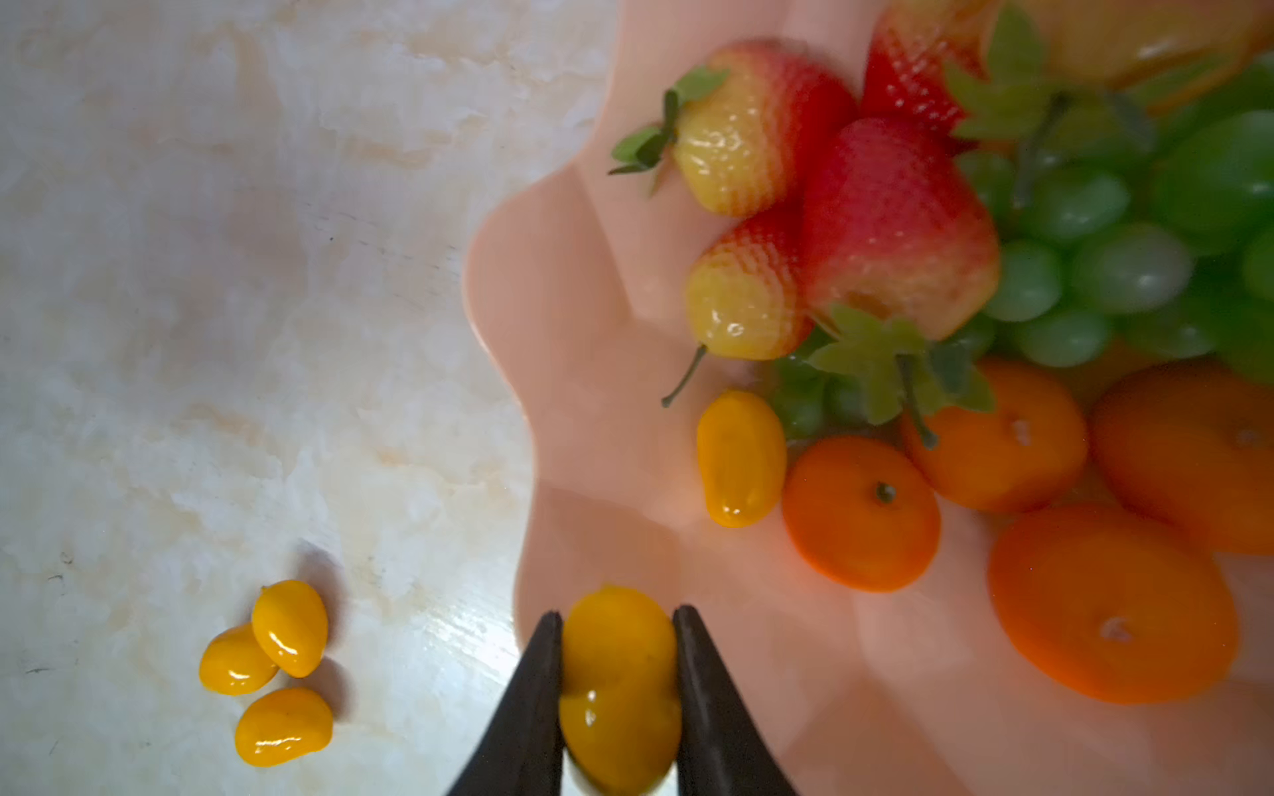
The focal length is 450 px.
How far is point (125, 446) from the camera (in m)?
0.238
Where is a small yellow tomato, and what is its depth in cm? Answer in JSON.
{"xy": [621, 690], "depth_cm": 7.5}
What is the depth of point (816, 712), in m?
0.123
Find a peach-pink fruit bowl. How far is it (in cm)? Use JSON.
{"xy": [572, 289], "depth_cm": 13.6}
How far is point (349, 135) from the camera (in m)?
0.218
